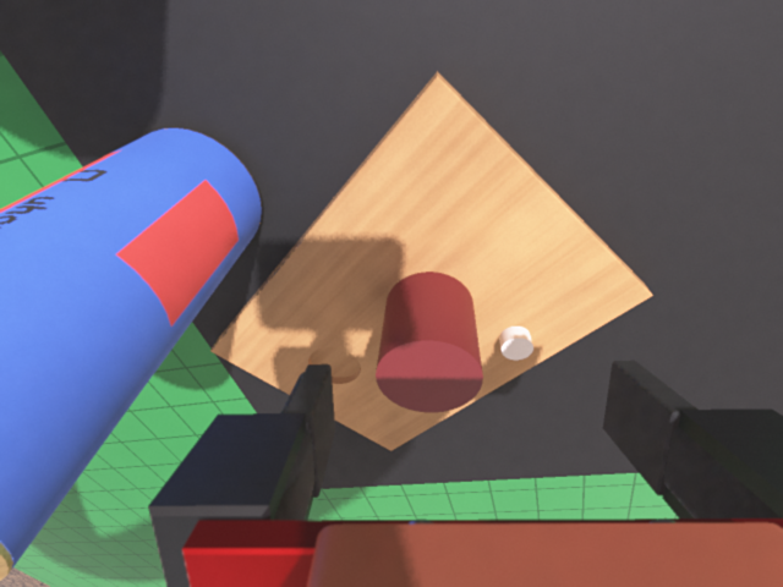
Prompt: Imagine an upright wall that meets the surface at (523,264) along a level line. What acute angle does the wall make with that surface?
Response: 90°

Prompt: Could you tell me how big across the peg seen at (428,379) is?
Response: 39 millimetres

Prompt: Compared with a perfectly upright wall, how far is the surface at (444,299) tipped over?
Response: 0°

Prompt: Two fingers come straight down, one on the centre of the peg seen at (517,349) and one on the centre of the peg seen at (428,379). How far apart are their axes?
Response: 43 millimetres

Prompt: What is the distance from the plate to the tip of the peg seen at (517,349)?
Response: 8 millimetres

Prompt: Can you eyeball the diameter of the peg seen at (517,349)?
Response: 14 millimetres

